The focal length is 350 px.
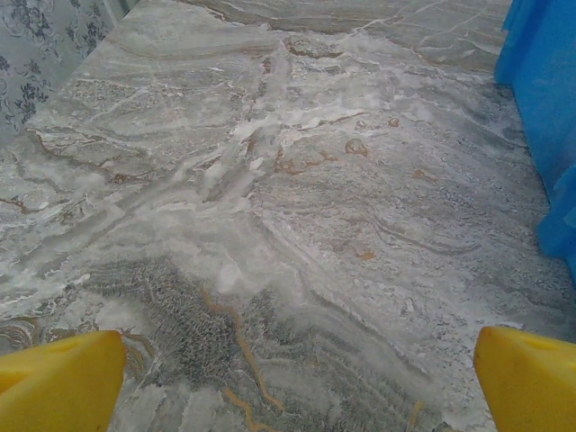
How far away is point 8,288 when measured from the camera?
17.2 centimetres

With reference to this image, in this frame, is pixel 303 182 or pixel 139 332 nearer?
pixel 139 332

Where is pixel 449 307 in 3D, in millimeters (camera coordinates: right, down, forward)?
(68, 39, 152)

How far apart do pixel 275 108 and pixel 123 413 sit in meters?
0.192

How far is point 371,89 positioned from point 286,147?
3.19 inches

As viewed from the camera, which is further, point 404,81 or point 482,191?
point 404,81

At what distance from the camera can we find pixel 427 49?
275 millimetres

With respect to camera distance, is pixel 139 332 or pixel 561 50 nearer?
pixel 139 332

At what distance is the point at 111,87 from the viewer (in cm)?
27.2

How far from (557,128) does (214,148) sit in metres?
0.188

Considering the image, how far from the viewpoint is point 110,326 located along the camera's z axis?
0.157m

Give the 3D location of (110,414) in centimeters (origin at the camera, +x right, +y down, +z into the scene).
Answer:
(-4.6, 5.0, 8.8)

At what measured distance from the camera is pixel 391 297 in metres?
0.157

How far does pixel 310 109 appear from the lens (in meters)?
0.239

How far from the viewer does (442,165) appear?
201 millimetres

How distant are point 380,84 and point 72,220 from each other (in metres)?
0.216

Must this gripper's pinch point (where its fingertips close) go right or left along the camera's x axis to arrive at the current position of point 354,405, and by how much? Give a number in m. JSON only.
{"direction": "right", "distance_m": 0.022}

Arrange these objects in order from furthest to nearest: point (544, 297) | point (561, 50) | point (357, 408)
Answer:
point (561, 50) > point (544, 297) > point (357, 408)

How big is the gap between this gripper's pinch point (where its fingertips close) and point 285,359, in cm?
5.6

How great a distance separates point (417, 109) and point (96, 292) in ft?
0.710

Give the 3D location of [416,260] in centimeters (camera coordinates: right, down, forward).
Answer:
(5.9, 2.1, 16.7)

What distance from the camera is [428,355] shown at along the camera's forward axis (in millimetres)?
141

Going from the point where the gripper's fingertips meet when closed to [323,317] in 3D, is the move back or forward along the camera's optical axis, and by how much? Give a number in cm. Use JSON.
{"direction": "forward", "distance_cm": 6.0}

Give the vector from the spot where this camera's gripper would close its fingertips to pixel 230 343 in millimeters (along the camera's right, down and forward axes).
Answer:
(-27, 19, 56)

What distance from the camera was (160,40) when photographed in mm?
311

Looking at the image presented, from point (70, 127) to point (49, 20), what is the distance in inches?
6.45

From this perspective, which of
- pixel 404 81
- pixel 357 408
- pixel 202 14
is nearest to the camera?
pixel 357 408
